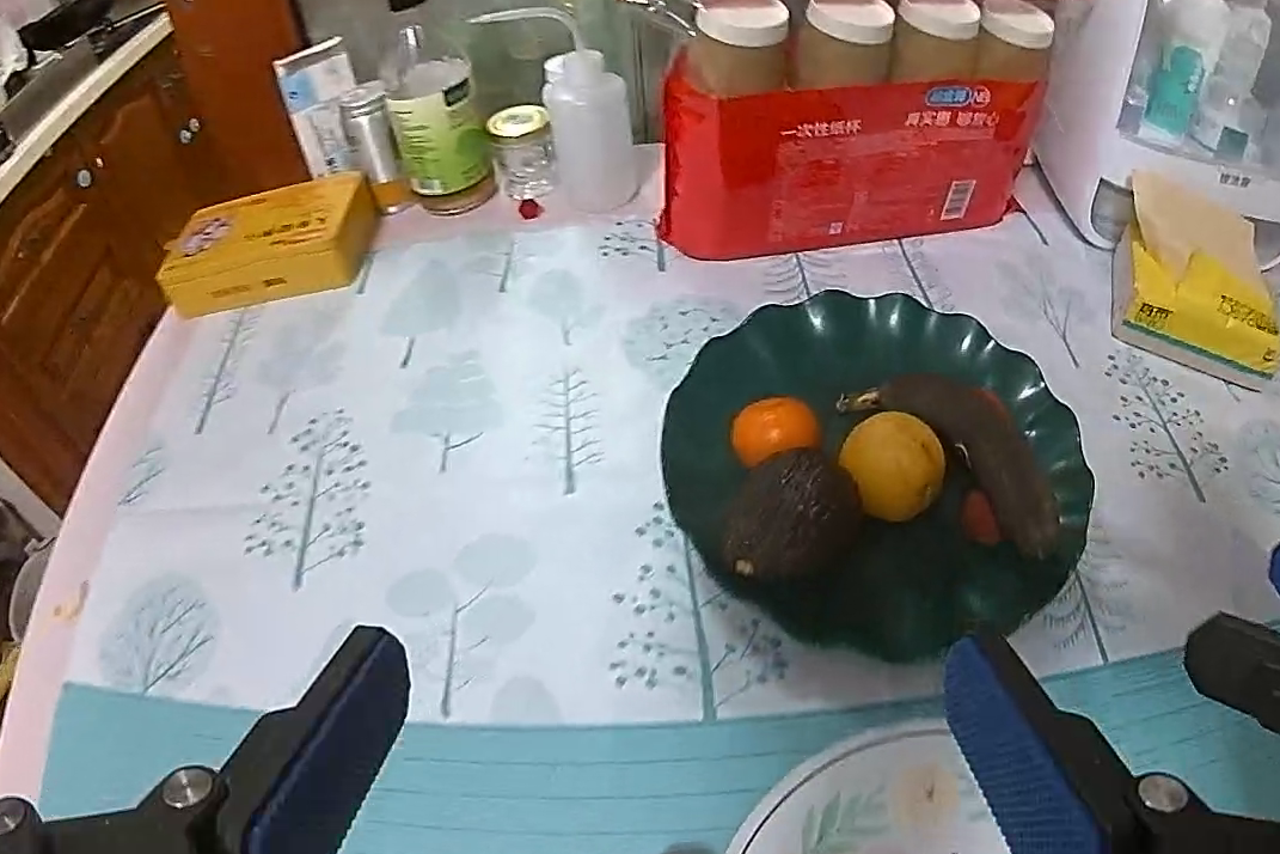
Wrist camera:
[request] The white appliance at (1146, 19) is how far from the yellow tissue pack at (1193, 299)?
[reply] 19.8 centimetres
[request] Would the dark avocado at (794, 516) make it through a 2.6 centimetres-wide passage? (Y/N)
[reply] N
[request] Any idea how far the dark avocado at (794, 516) is from the dark green scalloped plate at (913, 586)?
[reply] 8.4 centimetres
